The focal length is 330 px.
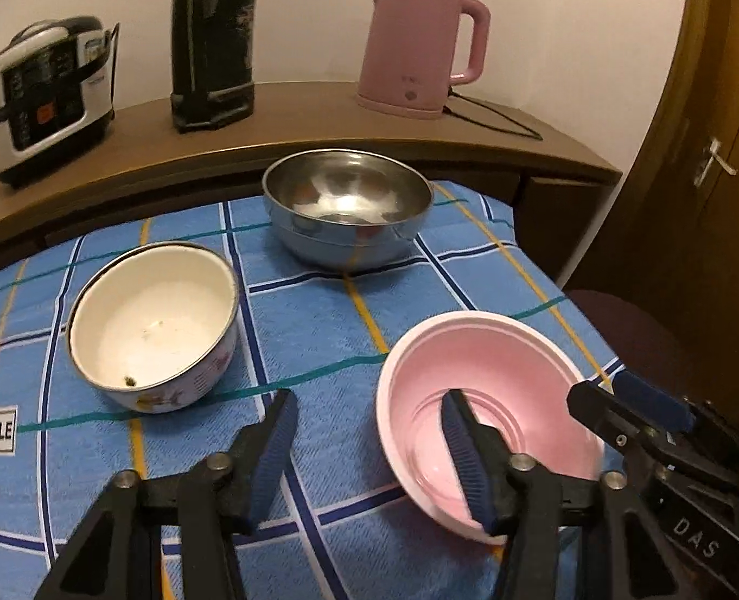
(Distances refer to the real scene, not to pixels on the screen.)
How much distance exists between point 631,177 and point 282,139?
2.405ft

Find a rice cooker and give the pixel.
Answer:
(44, 94)

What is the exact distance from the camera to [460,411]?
0.102 m

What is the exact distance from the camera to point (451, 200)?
35.4 centimetres

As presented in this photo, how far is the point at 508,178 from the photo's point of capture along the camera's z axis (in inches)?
18.68

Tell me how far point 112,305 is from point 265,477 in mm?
164

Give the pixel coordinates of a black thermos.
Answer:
(212, 34)

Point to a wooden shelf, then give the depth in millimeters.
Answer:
(310,116), 391 millimeters

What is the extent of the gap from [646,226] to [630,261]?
96 millimetres

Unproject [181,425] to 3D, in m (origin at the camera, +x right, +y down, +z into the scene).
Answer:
(-0.103, 0.068, 0.153)

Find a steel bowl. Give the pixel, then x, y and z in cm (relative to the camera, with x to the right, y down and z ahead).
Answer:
(348, 208), at (-1.8, -7.9, 28.3)

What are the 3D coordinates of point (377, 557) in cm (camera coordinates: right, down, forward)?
(0.4, 12.0, 12.3)

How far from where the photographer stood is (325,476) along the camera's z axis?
0.492 feet

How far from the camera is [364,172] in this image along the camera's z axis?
279 mm

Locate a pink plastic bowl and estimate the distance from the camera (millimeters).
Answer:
[494,387], 185 millimeters

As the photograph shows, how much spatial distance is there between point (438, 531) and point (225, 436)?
12.0 cm

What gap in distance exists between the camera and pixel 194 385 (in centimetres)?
14.2

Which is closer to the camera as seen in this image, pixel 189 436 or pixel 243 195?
pixel 189 436

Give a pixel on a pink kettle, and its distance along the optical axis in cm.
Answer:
[418, 45], 37.5 cm

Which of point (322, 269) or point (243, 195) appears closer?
point (322, 269)

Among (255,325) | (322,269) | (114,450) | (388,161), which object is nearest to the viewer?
(114,450)

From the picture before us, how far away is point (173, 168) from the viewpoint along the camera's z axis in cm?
27.4

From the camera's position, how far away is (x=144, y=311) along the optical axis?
18.6 cm
